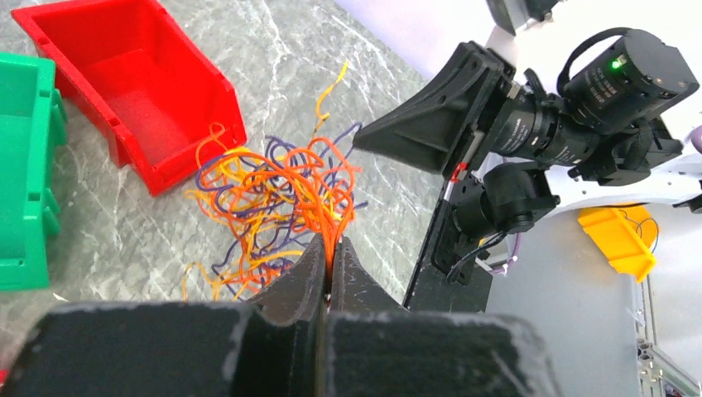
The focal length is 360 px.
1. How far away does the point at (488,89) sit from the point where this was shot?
Depth: 10.5 in.
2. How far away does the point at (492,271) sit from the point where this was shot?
Depth: 21.9 in.
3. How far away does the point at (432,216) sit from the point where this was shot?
Depth: 21.7 in.
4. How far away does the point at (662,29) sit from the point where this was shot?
Depth: 20.5 in.
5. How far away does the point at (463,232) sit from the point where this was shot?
Depth: 21.3 in.
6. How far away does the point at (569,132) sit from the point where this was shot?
Depth: 11.8 in.
